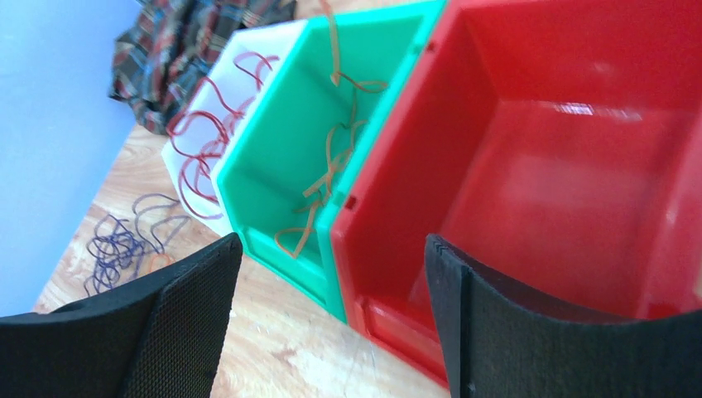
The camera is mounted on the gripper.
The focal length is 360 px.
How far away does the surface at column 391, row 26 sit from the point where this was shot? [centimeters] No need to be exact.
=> ~22 centimeters.
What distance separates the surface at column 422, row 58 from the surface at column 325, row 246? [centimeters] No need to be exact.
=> ~11 centimeters.
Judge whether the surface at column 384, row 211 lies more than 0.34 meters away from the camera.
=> No.
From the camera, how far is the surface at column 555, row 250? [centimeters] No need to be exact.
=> ~18 centimeters.
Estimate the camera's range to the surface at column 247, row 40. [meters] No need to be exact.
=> ~0.33 meters.
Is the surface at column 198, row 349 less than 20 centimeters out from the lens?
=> Yes.
